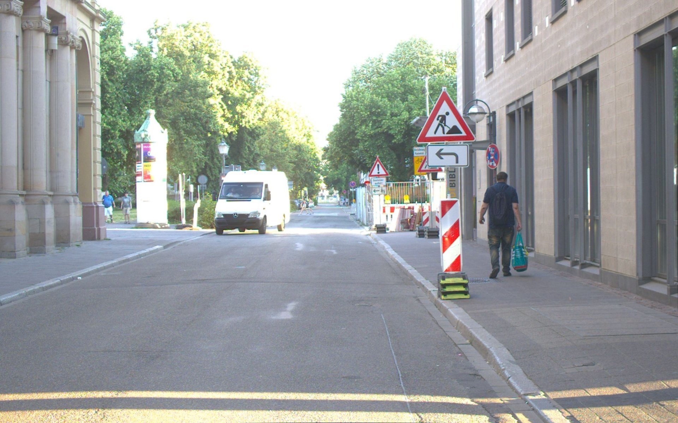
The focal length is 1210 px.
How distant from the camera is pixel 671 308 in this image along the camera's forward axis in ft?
47.8

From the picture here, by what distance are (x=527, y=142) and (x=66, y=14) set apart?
1363 centimetres

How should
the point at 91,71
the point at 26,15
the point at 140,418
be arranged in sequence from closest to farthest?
1. the point at 140,418
2. the point at 26,15
3. the point at 91,71

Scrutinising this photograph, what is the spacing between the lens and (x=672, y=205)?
15744mm

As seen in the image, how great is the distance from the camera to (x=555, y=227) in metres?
22.8

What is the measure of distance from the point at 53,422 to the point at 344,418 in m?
1.97

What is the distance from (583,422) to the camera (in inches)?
324

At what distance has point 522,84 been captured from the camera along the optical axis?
27.0 metres

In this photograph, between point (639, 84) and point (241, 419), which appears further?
point (639, 84)

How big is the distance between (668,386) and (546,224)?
14626 millimetres

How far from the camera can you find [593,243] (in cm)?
1953

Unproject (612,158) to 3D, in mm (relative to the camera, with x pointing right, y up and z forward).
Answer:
(4095, 727, 18000)

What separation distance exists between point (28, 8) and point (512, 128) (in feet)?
38.1

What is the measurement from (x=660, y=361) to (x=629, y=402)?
5.15 feet

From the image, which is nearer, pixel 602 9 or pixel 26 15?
pixel 602 9

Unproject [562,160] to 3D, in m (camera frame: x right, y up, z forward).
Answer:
(4.09, 0.84, 21.95)

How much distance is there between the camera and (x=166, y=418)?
329 inches

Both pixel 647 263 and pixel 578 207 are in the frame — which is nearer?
pixel 647 263

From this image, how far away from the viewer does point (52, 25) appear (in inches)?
1194

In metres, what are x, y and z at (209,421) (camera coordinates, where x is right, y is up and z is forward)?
(-0.87, -1.46, 8.27)

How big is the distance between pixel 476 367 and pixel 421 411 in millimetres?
2546

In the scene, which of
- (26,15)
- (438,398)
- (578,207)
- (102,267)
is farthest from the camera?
(26,15)

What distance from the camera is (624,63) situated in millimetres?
17055
